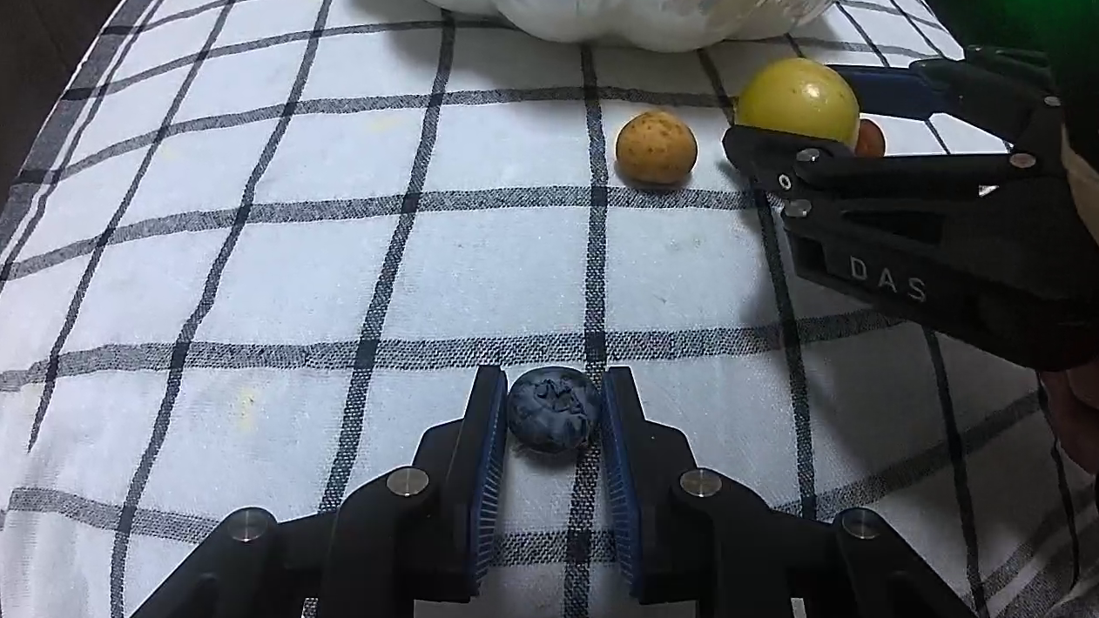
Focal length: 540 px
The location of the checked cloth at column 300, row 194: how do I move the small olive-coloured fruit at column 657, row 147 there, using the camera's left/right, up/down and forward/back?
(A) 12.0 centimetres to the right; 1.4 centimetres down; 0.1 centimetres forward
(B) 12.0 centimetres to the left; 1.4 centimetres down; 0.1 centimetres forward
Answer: B
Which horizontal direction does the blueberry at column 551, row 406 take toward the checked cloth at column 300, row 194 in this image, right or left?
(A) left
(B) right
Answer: A
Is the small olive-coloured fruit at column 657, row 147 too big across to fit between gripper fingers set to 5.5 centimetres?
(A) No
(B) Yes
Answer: A
